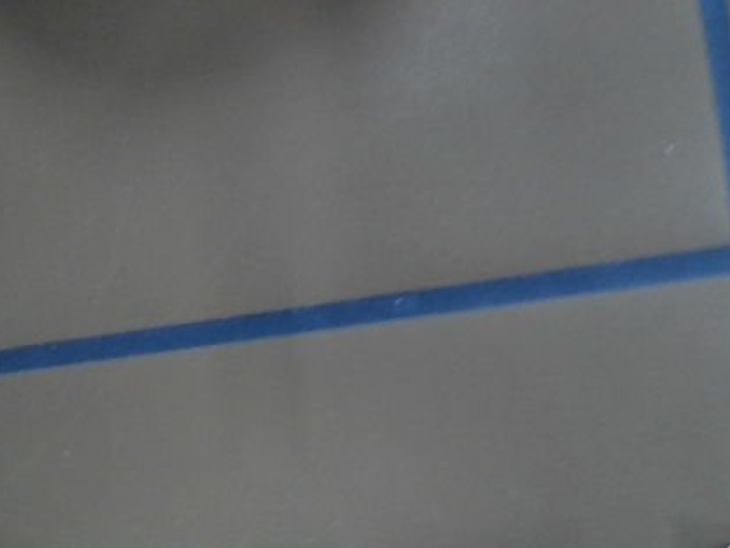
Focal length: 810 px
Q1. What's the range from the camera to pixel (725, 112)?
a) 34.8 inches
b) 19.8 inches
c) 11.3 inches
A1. c)

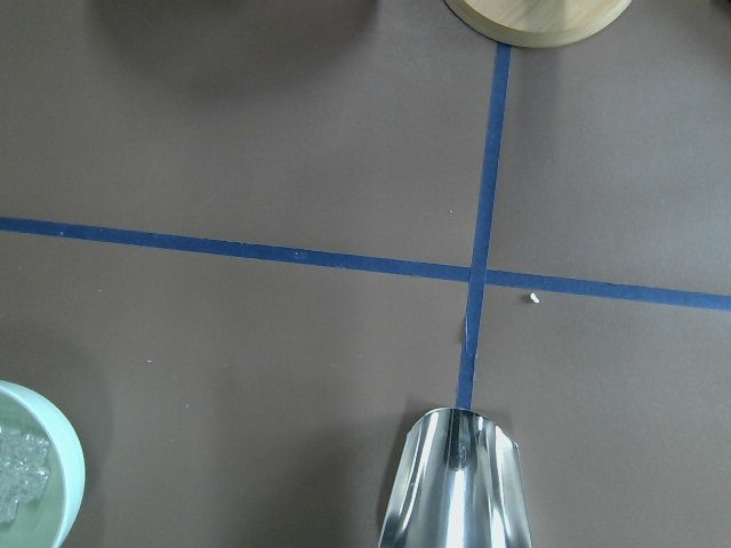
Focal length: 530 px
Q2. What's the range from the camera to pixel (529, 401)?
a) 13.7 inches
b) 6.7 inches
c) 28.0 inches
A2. a)

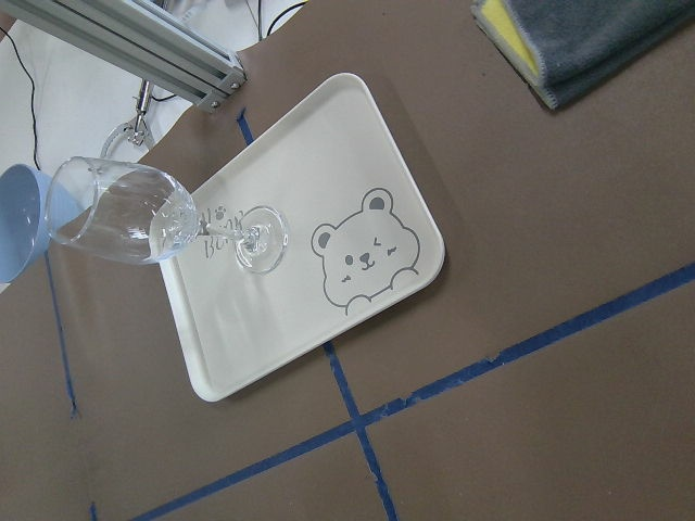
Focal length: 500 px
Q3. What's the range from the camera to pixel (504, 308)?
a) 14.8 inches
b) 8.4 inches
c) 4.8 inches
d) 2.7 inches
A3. a)

